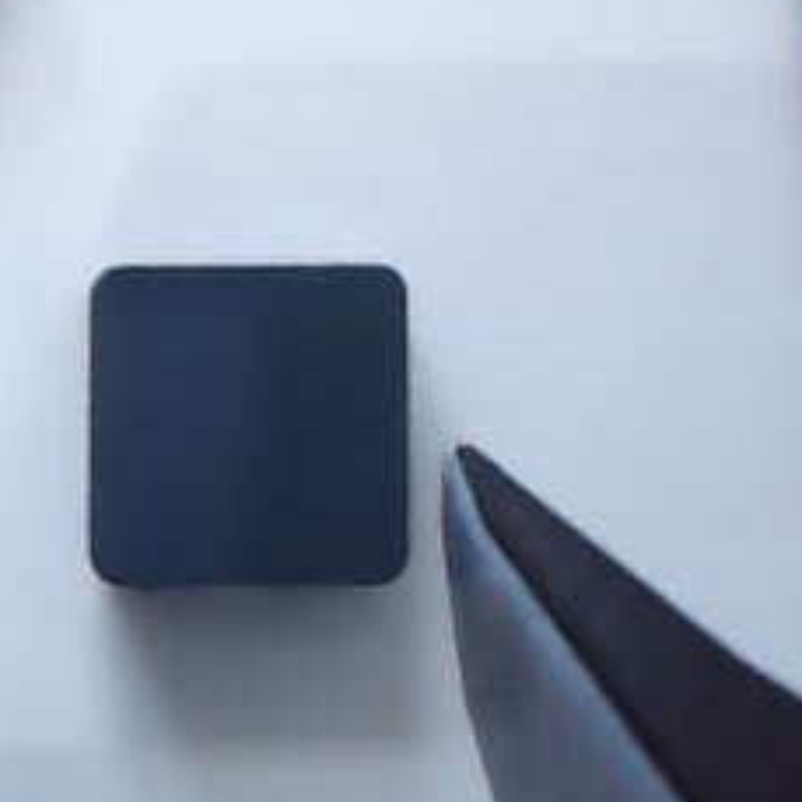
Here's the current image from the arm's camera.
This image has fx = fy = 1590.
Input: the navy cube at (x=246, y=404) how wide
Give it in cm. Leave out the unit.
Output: 3.4
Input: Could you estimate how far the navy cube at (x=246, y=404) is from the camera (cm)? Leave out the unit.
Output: 17.2
